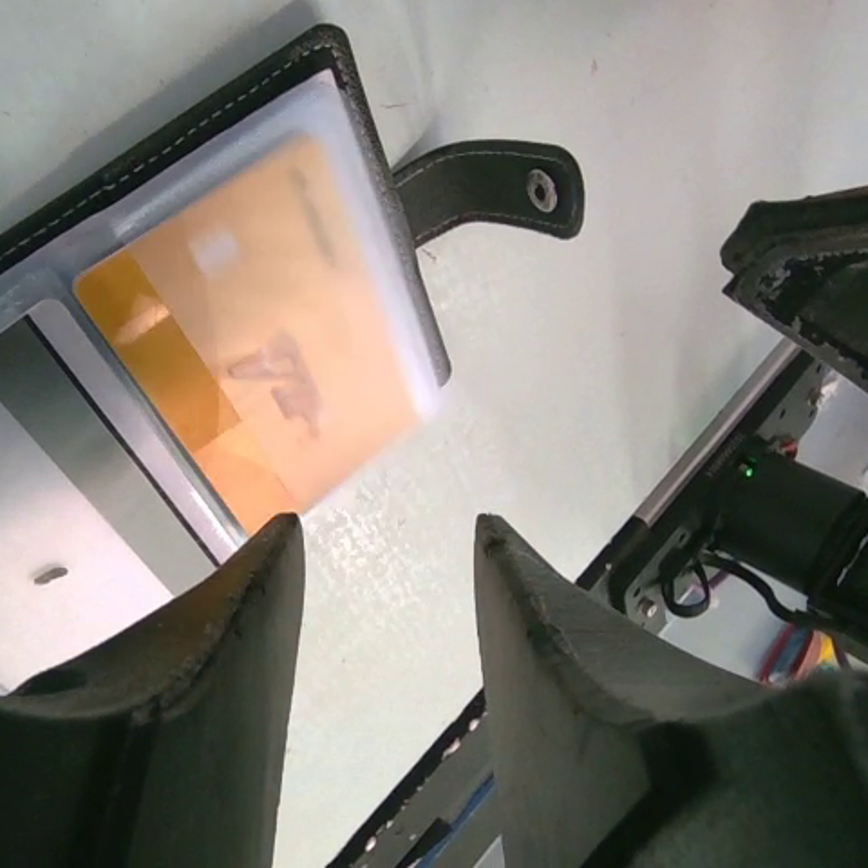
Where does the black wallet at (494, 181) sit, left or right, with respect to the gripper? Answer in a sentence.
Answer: The lateral correction needed for the black wallet at (494, 181) is to the right.
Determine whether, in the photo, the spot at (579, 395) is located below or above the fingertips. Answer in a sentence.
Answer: In the photo, the spot at (579, 395) is above the fingertips.
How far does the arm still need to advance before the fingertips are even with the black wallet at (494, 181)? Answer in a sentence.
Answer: For the fingertips to be even with the black wallet at (494, 181), the arm must advance 3.2 inches.
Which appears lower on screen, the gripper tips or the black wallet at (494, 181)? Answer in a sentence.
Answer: The gripper tips are lower in the 2D image.
